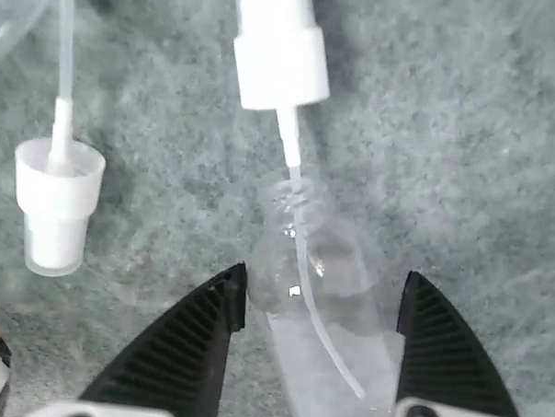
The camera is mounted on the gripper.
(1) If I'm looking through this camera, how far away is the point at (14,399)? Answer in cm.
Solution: 19.4 cm.
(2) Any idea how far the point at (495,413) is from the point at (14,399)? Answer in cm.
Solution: 20.8 cm.
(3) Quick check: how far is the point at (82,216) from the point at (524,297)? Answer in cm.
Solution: 15.3 cm.
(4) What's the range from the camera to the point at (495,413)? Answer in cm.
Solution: 7.6 cm.
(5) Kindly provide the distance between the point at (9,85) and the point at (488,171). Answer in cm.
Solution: 15.1 cm.
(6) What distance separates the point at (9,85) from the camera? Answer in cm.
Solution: 13.2 cm.
